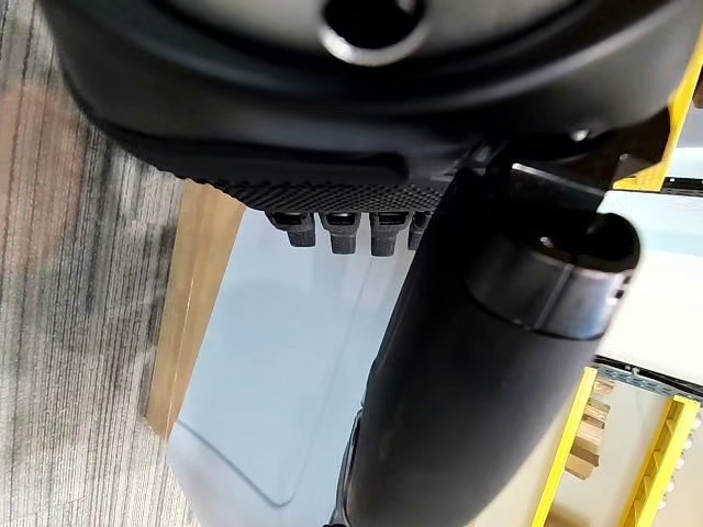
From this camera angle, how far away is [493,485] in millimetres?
76

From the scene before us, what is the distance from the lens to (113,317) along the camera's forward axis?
1.600ft

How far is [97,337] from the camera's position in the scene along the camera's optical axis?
0.48 meters

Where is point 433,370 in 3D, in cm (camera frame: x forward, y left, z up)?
(7.3, -1.4, -2.1)

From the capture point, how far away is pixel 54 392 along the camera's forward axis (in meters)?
0.45

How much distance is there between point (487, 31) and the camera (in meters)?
0.04

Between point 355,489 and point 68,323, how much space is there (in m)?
0.54

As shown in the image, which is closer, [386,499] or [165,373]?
[386,499]

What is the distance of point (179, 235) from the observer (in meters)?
0.52

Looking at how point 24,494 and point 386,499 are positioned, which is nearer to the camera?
point 386,499

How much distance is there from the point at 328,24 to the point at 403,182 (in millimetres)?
34

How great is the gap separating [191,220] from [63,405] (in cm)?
31.3

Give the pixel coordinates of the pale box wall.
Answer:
(275,362)

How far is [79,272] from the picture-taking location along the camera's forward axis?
1.467 ft

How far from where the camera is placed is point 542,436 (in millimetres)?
70

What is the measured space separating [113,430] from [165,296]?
22.1 cm

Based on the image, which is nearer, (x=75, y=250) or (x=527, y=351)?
(x=527, y=351)

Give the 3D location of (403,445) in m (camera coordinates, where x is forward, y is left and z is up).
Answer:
(0.083, -0.009, -0.042)
